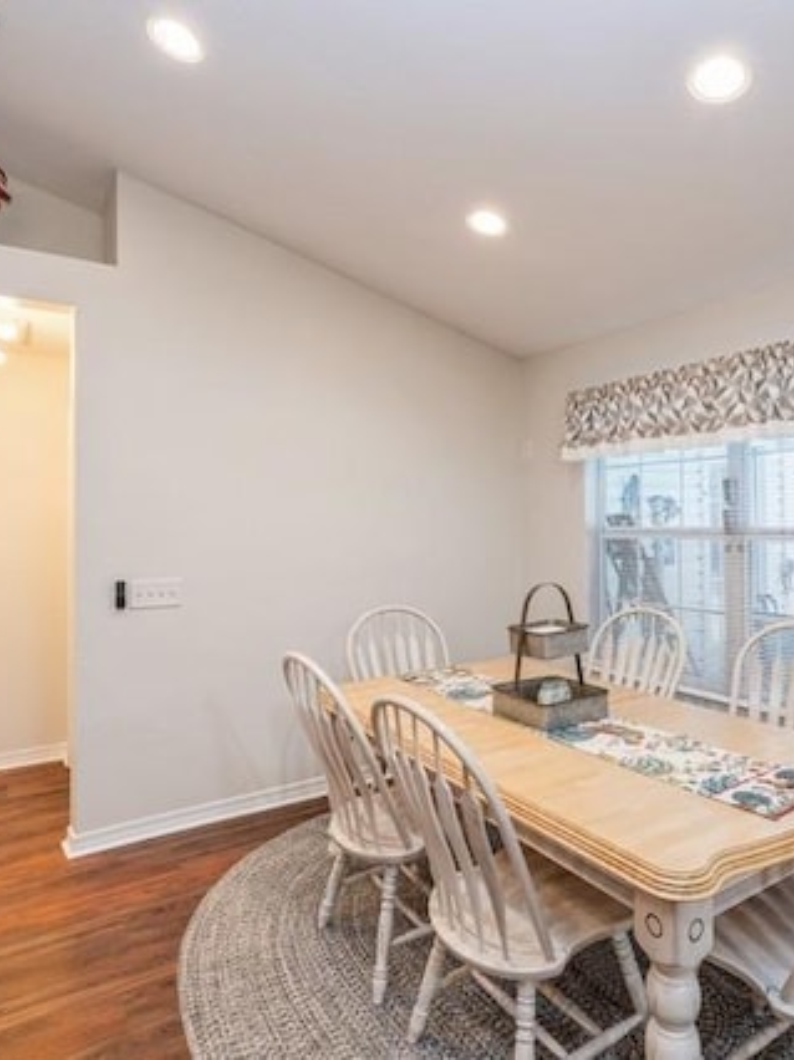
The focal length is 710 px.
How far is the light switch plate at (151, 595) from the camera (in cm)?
316.8
